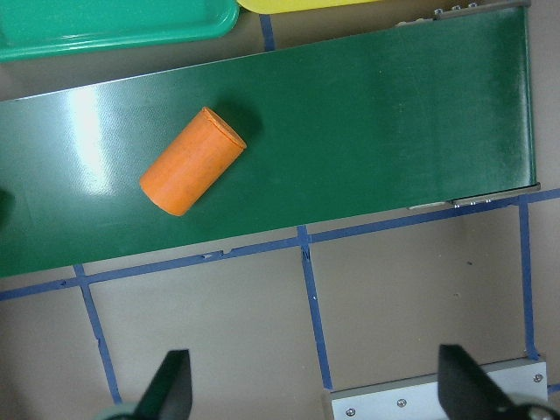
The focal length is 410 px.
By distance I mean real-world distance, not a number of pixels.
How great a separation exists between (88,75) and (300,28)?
0.211 meters

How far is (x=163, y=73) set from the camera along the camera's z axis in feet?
1.100

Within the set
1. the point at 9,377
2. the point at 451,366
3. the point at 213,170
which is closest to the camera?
the point at 451,366

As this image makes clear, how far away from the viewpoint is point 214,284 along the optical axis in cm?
44.3

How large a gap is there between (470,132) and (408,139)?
0.053 meters

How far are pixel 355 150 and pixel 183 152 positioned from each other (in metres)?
0.143

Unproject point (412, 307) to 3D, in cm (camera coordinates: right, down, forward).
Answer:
(14.5, 10.8, 45.2)

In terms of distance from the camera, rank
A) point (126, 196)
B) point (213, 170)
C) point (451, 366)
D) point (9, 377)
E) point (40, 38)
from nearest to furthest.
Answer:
point (451, 366), point (213, 170), point (126, 196), point (40, 38), point (9, 377)

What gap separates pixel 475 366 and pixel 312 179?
240 millimetres

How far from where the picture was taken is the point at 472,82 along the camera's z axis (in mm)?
337

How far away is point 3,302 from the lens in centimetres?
44.4

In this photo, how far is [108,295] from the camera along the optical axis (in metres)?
0.444

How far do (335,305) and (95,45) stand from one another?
1.154ft

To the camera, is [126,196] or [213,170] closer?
[213,170]

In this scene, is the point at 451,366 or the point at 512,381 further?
the point at 512,381

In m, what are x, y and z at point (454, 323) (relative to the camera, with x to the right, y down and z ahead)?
(0.194, 0.127, 0.458)

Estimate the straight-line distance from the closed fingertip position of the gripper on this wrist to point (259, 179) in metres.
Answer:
0.213

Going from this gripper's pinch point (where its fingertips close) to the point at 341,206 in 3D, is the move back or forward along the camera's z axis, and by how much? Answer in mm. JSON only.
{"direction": "forward", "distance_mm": 196}

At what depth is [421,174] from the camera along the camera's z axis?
0.351 m

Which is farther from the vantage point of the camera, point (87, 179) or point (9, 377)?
point (9, 377)

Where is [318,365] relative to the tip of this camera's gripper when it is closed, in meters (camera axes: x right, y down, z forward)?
(0.030, 0.120, 0.306)

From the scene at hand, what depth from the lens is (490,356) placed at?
46.7 cm

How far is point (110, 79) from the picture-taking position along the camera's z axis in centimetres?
39.8

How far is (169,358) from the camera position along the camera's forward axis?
0.457 feet

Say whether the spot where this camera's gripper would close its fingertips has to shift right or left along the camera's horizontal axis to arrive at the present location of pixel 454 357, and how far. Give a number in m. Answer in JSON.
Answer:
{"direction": "right", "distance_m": 0.045}

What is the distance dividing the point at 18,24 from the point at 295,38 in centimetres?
26.3

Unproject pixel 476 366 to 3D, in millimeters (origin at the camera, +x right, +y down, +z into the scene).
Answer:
(61, 49, 127)
